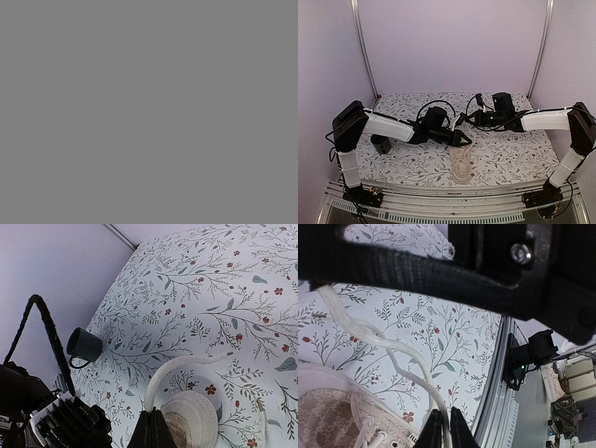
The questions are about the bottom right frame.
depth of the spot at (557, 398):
600 millimeters
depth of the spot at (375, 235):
254 millimeters
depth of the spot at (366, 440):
100 millimeters
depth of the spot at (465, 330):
340 millimeters
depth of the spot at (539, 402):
549 millimeters
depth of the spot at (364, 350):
178 millimeters
